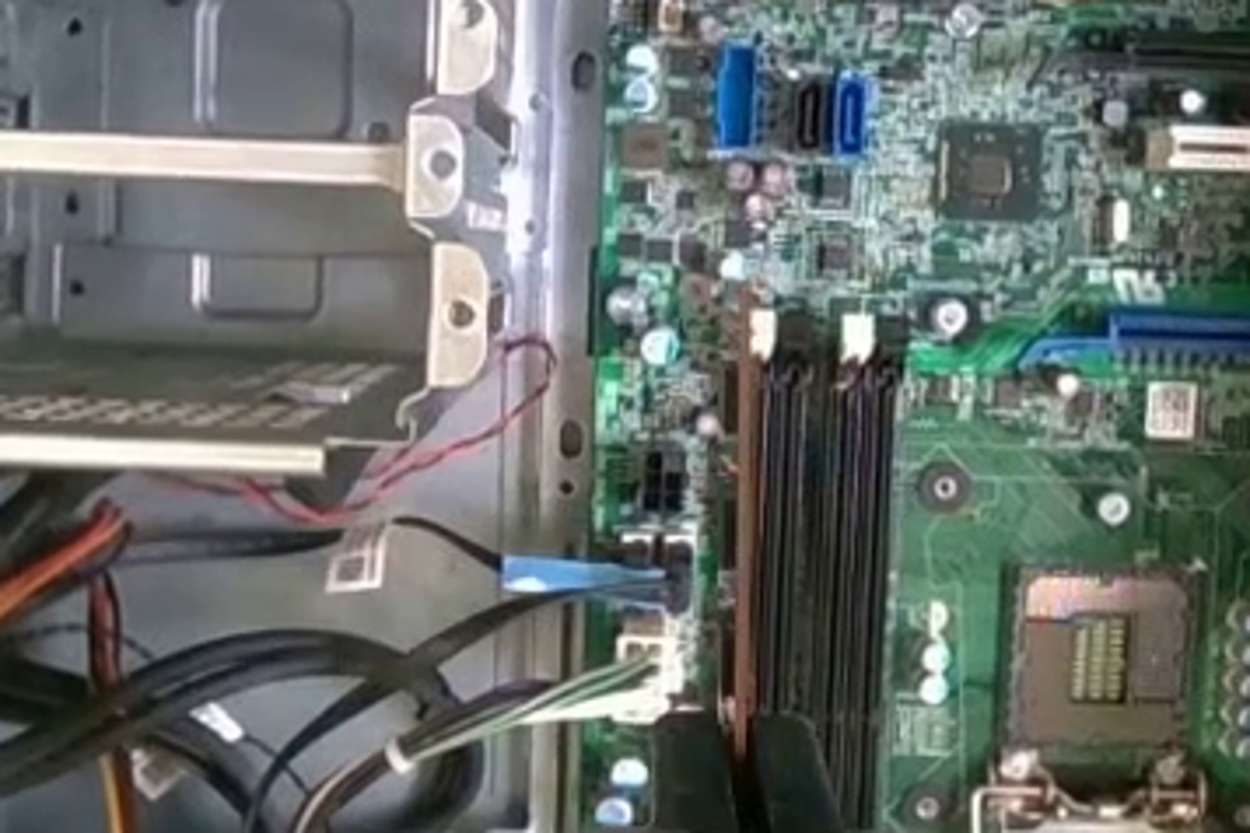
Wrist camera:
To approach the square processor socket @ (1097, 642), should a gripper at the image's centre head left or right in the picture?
right
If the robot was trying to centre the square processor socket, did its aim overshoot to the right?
no
